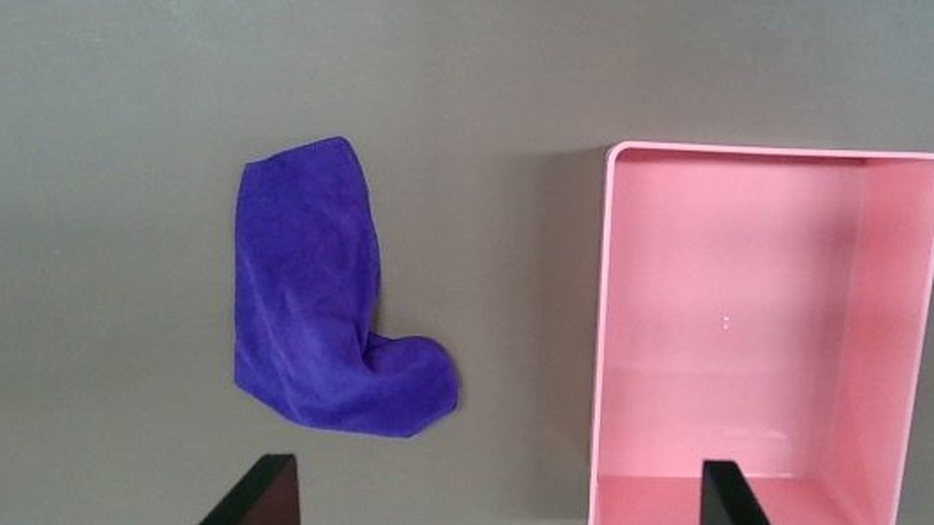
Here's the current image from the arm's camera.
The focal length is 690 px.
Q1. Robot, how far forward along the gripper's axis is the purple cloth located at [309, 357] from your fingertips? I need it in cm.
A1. 39.1 cm

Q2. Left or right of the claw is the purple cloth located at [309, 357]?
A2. left

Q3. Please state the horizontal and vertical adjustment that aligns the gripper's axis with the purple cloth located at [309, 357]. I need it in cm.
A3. left 18.5 cm, down 9.6 cm

